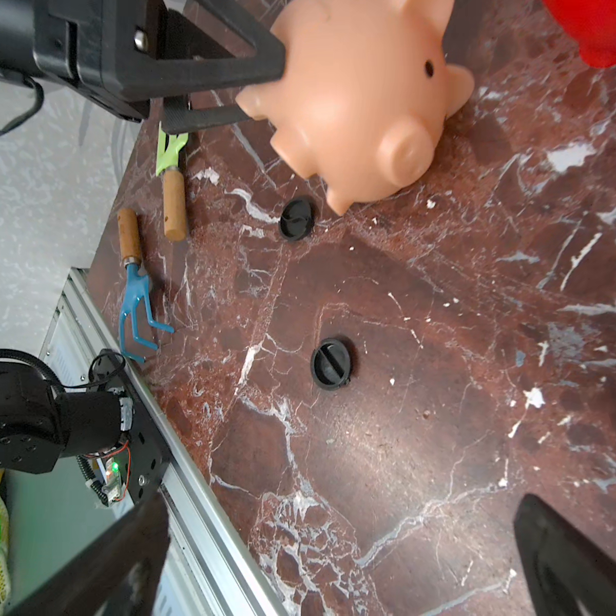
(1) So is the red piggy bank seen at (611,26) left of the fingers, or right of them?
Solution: Right.
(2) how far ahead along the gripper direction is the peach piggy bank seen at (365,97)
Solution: 12.8 cm.
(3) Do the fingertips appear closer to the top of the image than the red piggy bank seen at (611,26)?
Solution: No.
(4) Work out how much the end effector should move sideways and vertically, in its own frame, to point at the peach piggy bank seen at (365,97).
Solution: 1.1 cm to the right, 9.9 cm up.
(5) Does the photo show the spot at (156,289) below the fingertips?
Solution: No.
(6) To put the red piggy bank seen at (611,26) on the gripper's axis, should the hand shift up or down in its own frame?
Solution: Up.
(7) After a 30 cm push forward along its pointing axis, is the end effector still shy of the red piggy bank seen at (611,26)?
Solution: No.
